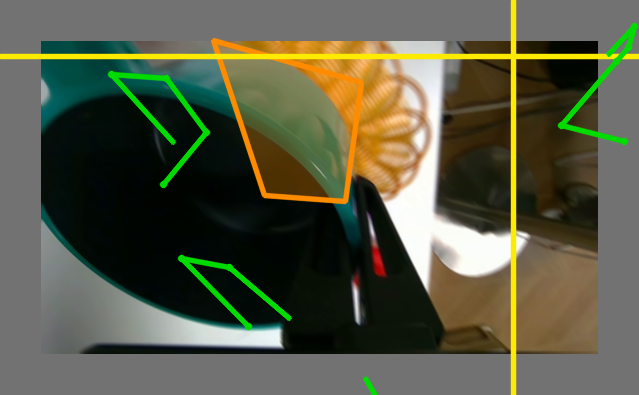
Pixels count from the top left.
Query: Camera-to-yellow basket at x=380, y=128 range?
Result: about 26.2 centimeters
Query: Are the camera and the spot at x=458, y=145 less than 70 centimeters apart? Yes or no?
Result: no
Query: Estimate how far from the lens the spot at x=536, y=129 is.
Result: about 123.4 centimeters
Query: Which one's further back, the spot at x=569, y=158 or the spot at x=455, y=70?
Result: the spot at x=569, y=158
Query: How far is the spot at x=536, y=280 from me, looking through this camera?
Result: about 140.3 centimeters
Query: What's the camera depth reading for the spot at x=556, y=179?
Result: about 132.0 centimeters
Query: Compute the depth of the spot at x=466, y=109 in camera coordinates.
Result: about 109.1 centimeters
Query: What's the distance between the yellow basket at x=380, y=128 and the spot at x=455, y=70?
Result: about 99.3 centimeters
